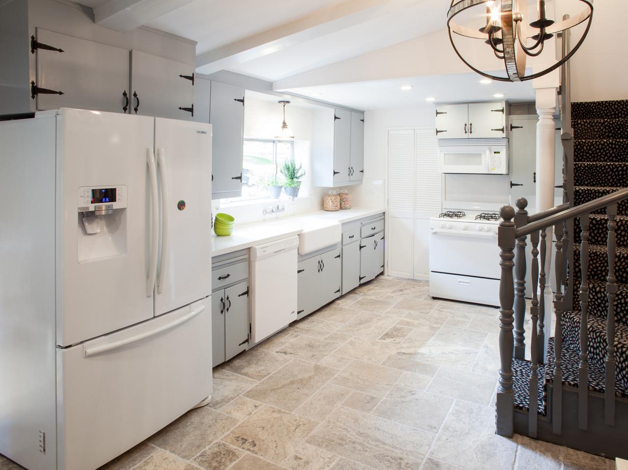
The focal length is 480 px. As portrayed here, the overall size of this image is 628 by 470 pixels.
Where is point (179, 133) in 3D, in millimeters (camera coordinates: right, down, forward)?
(-736, -559, 2619)

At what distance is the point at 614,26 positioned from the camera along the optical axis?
3.99 m

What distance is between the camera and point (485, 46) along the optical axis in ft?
12.0

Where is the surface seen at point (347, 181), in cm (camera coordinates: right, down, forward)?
(43, -68, 606)

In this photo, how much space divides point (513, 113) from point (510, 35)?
3.99 m

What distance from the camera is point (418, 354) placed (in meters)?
3.83

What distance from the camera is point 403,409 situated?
2975mm

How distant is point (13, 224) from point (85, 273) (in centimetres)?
48

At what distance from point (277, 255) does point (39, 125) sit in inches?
86.7

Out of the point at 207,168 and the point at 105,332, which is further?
the point at 207,168

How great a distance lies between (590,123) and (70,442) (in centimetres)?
394

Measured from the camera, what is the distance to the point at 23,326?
90.7 inches

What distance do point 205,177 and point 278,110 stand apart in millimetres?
2547

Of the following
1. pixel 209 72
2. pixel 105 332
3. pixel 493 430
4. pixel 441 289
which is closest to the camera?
pixel 105 332

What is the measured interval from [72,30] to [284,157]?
3210mm

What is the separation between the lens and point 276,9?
9.82 ft

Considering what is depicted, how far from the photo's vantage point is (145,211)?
243 centimetres

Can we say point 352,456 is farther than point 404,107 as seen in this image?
No

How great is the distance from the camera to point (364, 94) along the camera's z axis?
16.4 ft

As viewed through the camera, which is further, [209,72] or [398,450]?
[209,72]

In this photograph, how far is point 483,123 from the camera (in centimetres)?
524

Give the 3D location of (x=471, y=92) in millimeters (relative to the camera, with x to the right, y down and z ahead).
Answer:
(1562, -1409, 4730)

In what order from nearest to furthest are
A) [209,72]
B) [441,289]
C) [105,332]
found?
1. [105,332]
2. [209,72]
3. [441,289]
